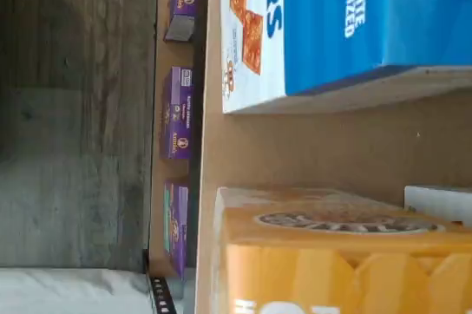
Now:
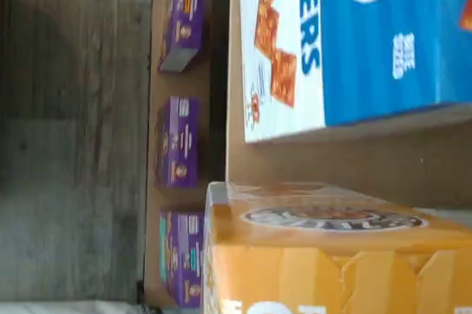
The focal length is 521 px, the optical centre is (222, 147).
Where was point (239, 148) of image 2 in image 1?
[216, 121]
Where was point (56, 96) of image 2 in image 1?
[61, 65]
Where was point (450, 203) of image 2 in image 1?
[447, 181]
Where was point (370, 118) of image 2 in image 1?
[326, 85]
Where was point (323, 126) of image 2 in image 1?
[284, 95]
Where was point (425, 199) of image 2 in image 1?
[419, 176]
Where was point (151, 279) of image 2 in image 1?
[155, 249]
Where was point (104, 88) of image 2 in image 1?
[110, 57]
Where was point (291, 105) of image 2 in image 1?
[258, 72]
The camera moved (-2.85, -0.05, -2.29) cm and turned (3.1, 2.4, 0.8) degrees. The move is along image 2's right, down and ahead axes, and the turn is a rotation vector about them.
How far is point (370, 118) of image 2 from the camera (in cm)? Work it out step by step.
In image 1: (326, 85)
Lens distortion: small
Without the rotation = (326, 85) rotated by (-3.1, -2.4, -0.8) degrees = (302, 113)
Disparity in x = 302 - 370 = -68 px
Pixels from centre = 302 - 222 = 80 px
Depth = (focal length · move right - pixels from centre · move ahead) / disparity = (521 · (-2.85) - 80 · (-2.29)) / (-68) = (-1484.85 - (-183.2)) / (-68) = -1301.65 / (-68) = 19.1 cm
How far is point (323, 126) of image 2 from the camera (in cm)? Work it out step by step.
In image 1: (284, 95)
Lens distortion: small
Without the rotation = (284, 95) rotated by (-3.1, -2.4, -0.8) degrees = (261, 123)
Disparity in x = 261 - 323 = -62 px
Pixels from centre = 261 - 222 = 39 px
Depth = (focal length · move right - pixels from centre · move ahead) / disparity = (521 · (-2.85) - 39 · (-2.29)) / (-62) = (-1484.85 - (-89.31)) / (-62) = -1395.54 / (-62) = 22.5 cm
